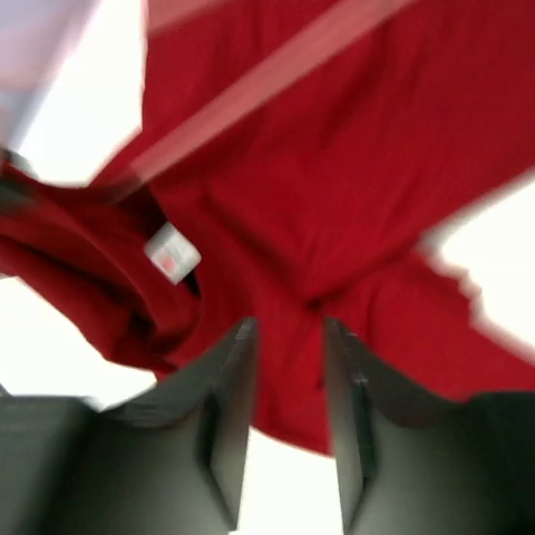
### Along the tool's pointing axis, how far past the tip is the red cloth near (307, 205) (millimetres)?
approximately 200 mm

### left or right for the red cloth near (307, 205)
right

